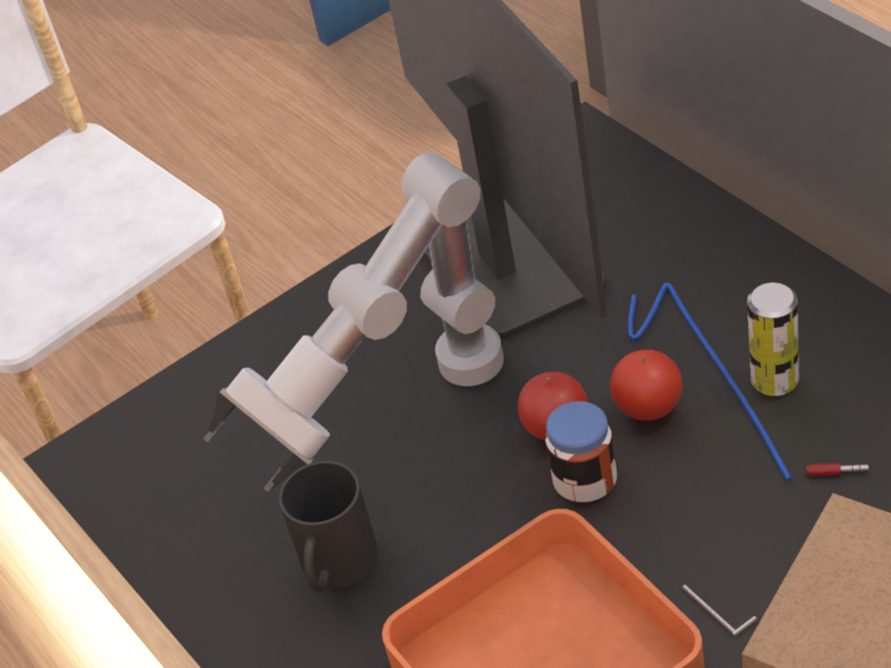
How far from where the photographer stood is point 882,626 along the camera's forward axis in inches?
67.74

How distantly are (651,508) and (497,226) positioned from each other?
41.4 cm

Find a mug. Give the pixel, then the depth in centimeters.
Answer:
(335, 539), 184.3 centimeters

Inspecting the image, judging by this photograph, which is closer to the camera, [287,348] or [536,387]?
[536,387]

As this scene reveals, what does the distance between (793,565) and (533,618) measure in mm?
270

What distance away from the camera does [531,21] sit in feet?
12.642

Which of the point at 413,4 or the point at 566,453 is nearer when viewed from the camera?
the point at 566,453

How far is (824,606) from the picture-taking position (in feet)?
5.731

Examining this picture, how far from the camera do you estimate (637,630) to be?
1.800 metres

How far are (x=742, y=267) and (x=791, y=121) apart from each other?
0.185 metres

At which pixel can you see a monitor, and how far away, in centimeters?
(510, 153), 199.8 centimeters

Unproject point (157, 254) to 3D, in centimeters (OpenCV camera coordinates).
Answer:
(-45.5, -12.6, 279.8)

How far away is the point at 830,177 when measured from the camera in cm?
213.0

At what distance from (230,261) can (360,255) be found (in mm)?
677

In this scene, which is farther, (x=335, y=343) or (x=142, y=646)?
(x=335, y=343)

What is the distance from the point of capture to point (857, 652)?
170.5 cm

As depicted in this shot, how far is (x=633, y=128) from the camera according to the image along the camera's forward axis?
96.26 inches

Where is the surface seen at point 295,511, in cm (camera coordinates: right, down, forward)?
(-16.0, 19.0, 190.1)

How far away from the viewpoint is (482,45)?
1.924 metres
